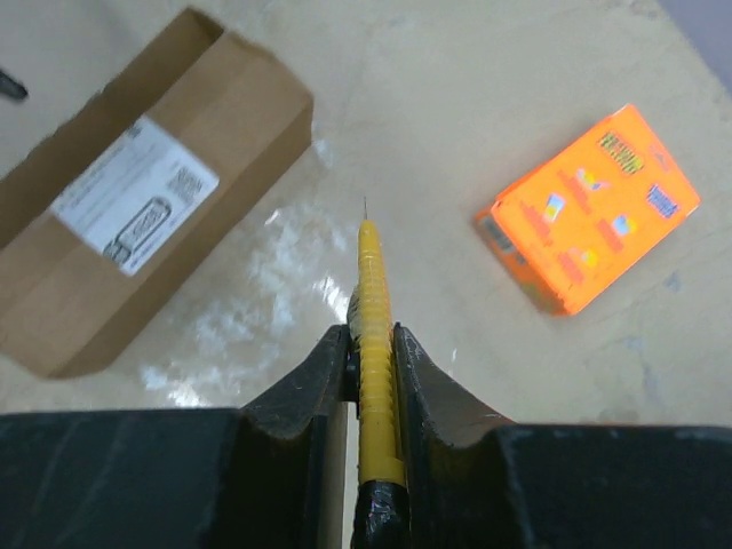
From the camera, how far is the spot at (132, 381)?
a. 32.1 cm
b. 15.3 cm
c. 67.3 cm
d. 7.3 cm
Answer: a
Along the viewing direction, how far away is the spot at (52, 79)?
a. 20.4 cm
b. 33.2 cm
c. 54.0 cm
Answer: b
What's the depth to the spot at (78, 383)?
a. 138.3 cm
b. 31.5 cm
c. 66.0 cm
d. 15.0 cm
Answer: b
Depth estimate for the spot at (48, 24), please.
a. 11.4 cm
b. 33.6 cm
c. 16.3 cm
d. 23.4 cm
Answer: b
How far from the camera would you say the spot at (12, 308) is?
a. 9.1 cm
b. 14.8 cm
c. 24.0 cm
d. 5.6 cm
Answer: c
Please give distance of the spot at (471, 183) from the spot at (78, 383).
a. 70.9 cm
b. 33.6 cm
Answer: b
